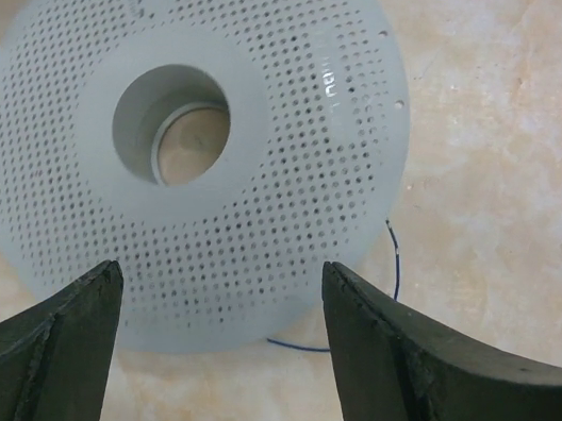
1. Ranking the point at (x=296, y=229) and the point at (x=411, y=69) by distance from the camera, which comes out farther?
the point at (x=411, y=69)
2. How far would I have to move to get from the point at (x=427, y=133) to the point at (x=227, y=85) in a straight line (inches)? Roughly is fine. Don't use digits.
five inches
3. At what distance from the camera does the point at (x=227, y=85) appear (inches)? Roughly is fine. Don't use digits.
eight inches
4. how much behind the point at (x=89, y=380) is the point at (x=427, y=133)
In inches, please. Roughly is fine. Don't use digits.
six inches
